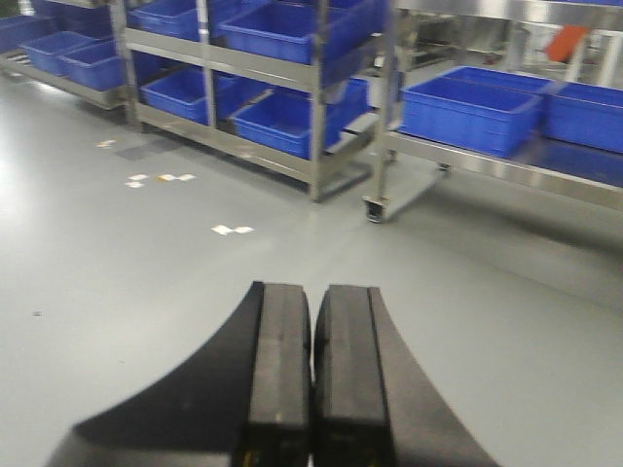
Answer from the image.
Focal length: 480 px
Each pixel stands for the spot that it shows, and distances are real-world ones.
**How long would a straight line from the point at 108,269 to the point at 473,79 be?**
Somewhere around 1.63 metres.

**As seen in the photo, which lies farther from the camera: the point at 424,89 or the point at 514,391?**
The point at 424,89 is farther.

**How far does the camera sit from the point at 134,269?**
I'd estimate 1.62 metres.

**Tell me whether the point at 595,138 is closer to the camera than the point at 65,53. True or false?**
True.

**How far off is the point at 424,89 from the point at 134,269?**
approx 1.29 metres

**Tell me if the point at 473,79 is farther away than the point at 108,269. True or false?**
True.

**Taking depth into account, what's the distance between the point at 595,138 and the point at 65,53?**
Around 2.83 metres, point to point.

